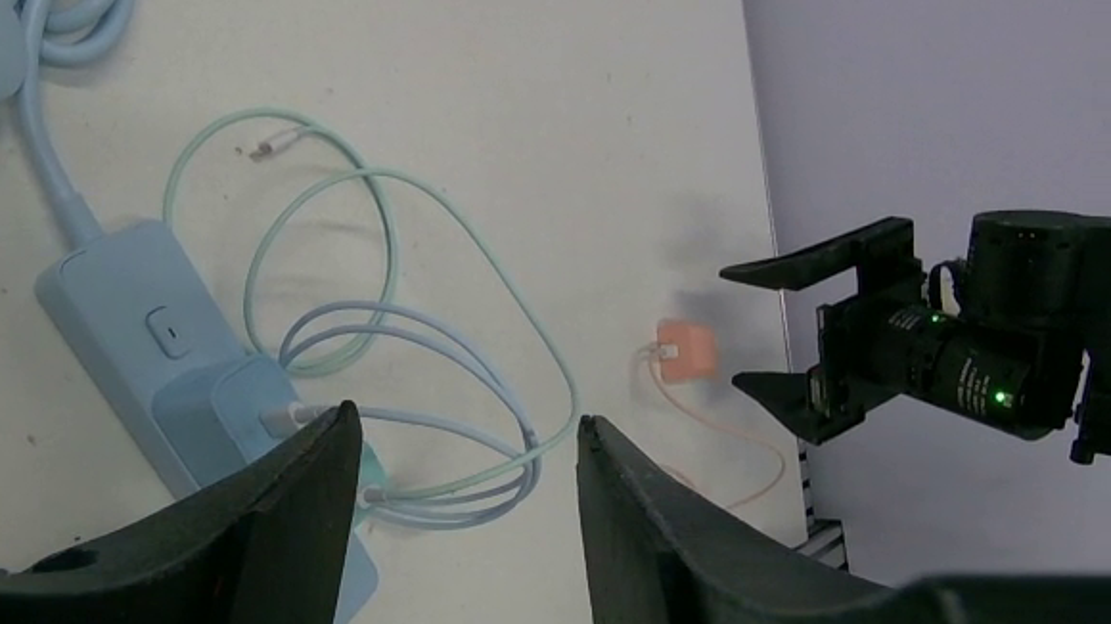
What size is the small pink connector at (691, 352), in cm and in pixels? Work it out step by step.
Real size ≈ 4.7 cm
Endpoints: (657, 352), (717, 352)
Size in the image = 717 - 657 = 60 px
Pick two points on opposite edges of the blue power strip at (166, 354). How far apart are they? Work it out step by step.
Real size ≈ 4.7 cm
Endpoints: (106, 396), (221, 316)
Size in the image = √((221 - 106)² + (396 - 316)²) = 140 px
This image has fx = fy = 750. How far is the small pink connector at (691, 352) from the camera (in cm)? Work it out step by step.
Distance = focal length × real size / size in the image = 750 × 4.7 / 60 = 58.8 cm
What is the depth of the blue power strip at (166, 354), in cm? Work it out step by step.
Distance = focal length × real size / size in the image = 750 × 4.7 / 140 = 25.2 cm
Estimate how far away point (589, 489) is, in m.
0.131
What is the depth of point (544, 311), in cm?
46.8
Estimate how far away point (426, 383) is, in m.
0.386
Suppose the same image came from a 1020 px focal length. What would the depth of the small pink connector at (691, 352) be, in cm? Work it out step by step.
Distance = focal length × real size / size in the image = 1020 × 4.7 / 60 = 79.9 cm
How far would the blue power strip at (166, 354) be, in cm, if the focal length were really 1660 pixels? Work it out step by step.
Distance = focal length × real size / size in the image = 1660 × 4.7 / 140 = 55.7 cm
